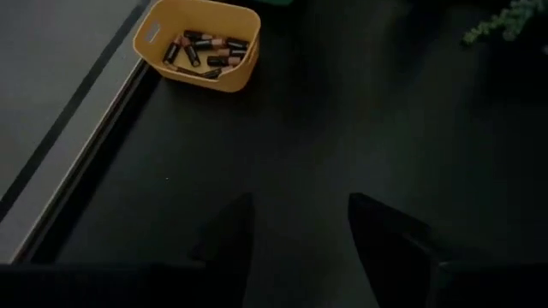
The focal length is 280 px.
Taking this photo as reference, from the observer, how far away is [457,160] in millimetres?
322

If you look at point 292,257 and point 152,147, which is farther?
point 152,147

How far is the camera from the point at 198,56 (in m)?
0.404

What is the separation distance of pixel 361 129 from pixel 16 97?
193.3 centimetres

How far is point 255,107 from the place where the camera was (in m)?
0.370

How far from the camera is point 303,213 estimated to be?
31.6cm

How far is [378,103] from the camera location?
35.7 centimetres

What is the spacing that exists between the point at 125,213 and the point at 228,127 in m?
0.164

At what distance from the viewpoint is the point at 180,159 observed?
35.4 centimetres

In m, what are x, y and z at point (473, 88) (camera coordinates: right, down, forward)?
(0.253, -0.087, 0.352)

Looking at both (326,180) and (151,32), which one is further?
(151,32)

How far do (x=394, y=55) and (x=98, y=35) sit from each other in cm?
180.5

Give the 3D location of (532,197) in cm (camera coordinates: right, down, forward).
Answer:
(28.0, 4.4, 30.0)

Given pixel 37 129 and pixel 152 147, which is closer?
pixel 152 147

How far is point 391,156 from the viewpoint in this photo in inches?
13.02

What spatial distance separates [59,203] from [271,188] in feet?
0.847

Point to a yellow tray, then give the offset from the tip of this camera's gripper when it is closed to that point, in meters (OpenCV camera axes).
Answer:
[197, 44], offset (-0.124, -0.181, 0.290)

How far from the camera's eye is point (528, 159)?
12.39 inches
